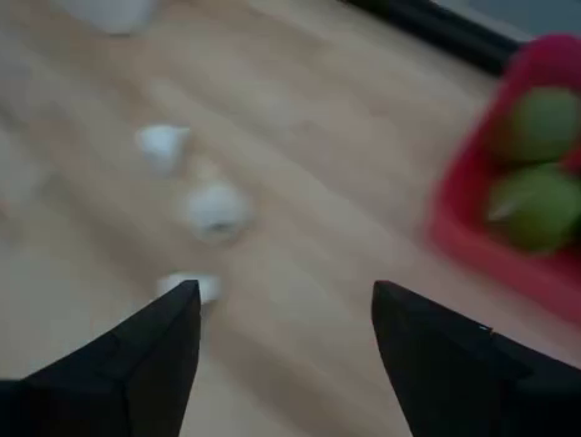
claw tip to the green fruit seen at [539, 200] distance: 179 mm
finger alignment to the small whitish rounded bulb seen at [162, 139]: 77 mm to the left and 12 mm up
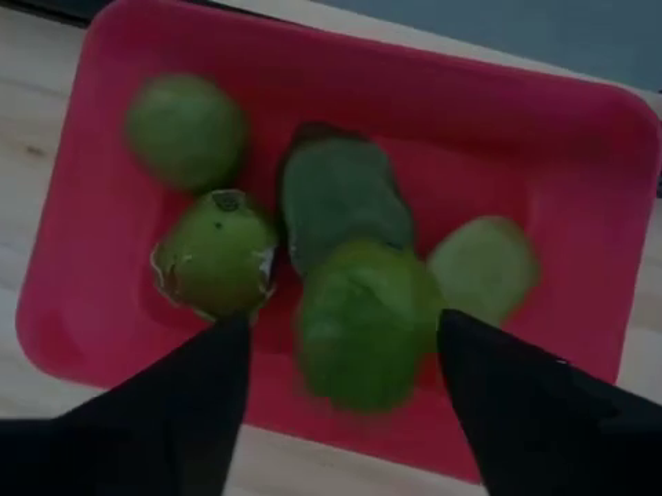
claw tip to the dull green fruit seen at [483, 261] distance: 72 mm
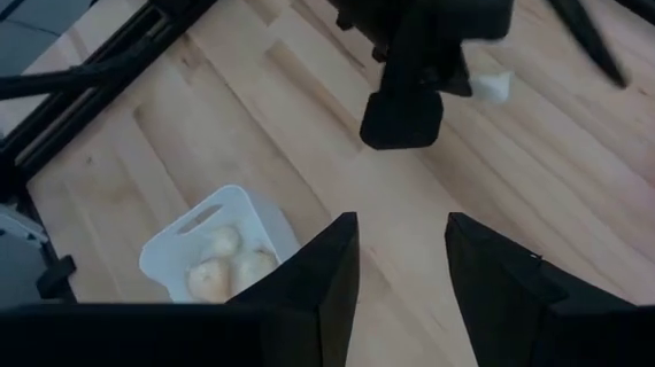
claw tip to the whitish bulb seen at [208, 274] distance: 356 mm
